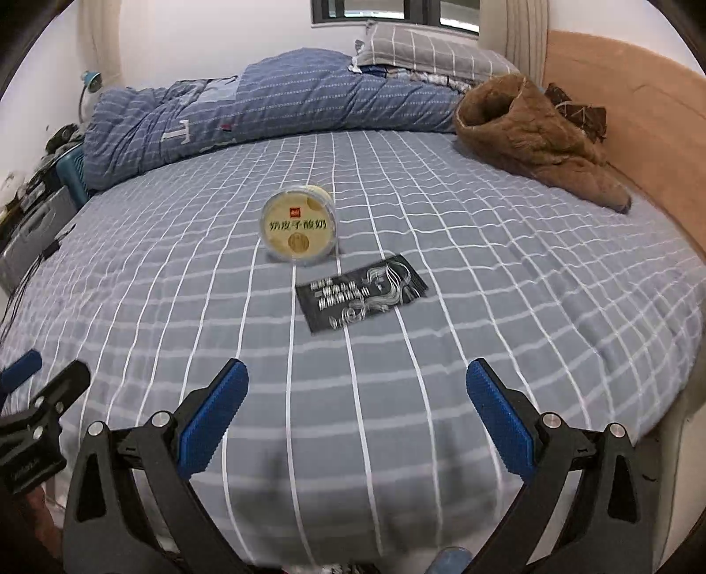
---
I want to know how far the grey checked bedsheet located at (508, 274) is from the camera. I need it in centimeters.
27.8 cm
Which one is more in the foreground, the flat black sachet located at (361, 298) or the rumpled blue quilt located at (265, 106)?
the flat black sachet
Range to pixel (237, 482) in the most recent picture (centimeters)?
13.4 cm
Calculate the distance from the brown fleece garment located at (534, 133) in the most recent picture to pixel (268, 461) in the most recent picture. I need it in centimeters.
68.4 cm
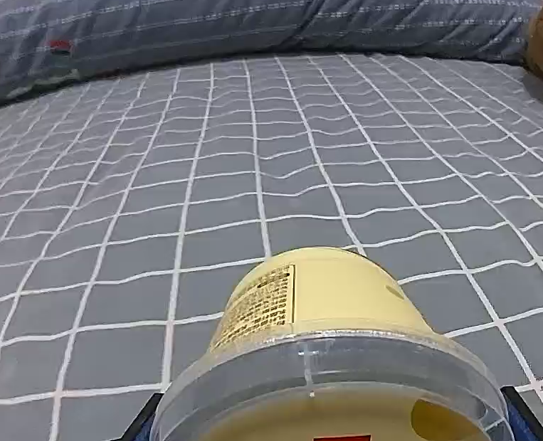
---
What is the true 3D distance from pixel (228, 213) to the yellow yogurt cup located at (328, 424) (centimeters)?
21.3 cm
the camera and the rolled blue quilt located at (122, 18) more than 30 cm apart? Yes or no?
yes
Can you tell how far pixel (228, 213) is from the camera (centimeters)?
27.9 cm
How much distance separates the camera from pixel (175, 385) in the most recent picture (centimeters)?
8.3 cm
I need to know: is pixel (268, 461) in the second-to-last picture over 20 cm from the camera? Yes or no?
no
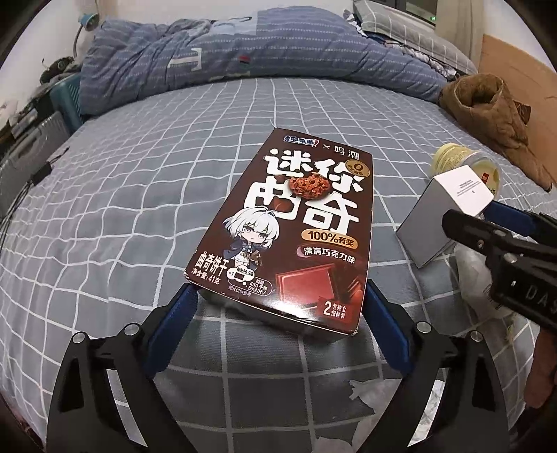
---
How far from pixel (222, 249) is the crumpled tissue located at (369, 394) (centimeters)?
12.4 cm
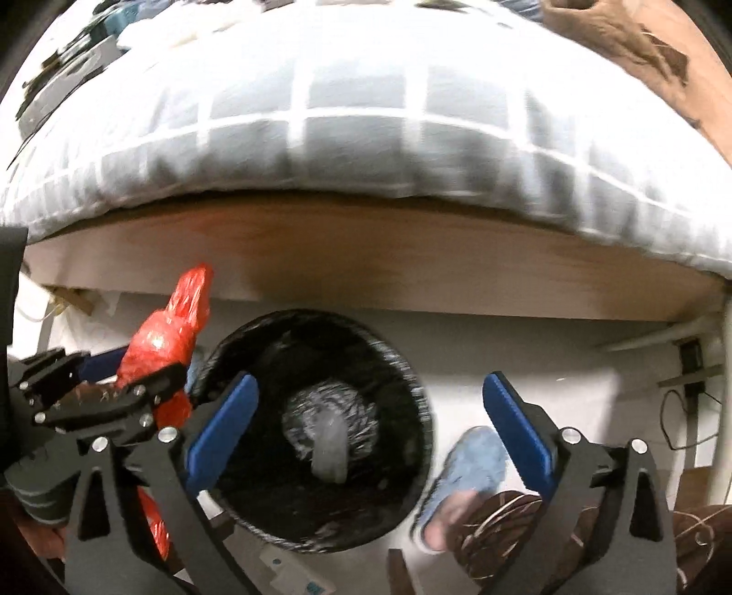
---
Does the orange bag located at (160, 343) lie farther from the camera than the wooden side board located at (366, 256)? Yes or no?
no
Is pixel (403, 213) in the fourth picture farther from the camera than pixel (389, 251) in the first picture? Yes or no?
no
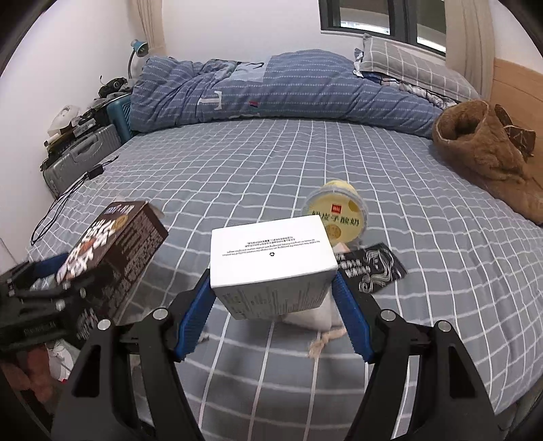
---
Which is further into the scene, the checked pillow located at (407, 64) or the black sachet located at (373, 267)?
the checked pillow
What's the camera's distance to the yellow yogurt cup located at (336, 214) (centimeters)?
24.8 cm
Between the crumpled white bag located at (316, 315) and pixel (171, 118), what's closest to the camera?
the crumpled white bag located at (316, 315)
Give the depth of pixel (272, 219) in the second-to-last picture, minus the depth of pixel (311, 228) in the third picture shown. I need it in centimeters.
6.0 cm
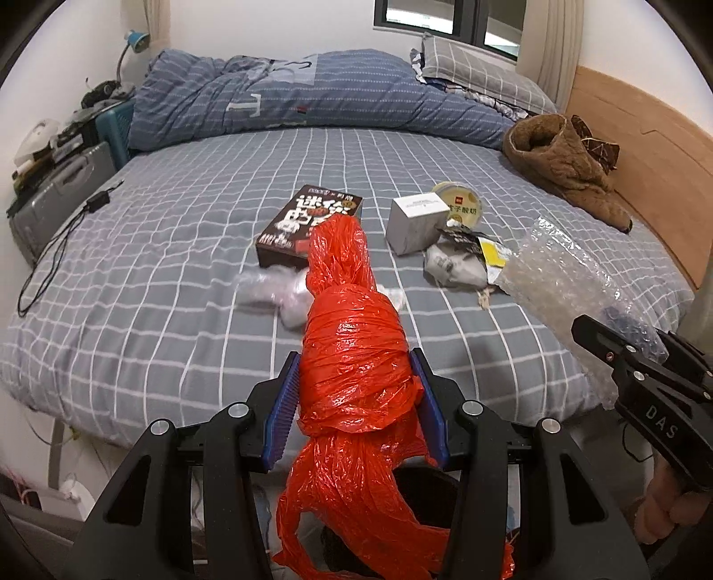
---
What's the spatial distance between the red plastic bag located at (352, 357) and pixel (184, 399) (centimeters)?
21.0 cm
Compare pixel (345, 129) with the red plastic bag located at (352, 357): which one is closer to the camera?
the red plastic bag located at (352, 357)
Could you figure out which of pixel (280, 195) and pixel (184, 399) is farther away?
pixel (280, 195)
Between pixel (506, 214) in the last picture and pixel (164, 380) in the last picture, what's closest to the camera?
pixel (164, 380) in the last picture
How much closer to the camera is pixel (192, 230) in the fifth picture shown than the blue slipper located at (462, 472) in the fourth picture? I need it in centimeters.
8.8 cm
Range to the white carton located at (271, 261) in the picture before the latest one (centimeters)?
10.8 cm
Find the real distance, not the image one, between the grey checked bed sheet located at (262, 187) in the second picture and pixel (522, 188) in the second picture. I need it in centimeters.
19.1 cm
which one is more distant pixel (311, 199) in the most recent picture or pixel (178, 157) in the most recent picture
pixel (178, 157) in the most recent picture
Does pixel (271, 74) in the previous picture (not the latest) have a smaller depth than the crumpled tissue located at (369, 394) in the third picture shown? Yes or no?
no
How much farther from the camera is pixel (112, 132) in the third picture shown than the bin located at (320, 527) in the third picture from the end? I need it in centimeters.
15.0 cm
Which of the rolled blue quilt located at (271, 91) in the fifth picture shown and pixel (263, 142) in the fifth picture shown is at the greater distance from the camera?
the rolled blue quilt located at (271, 91) in the fifth picture shown
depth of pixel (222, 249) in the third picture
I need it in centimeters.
10.8 cm
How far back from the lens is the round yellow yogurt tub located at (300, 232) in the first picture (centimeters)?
27.2 cm
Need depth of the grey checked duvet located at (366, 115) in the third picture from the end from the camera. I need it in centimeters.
9.9 cm
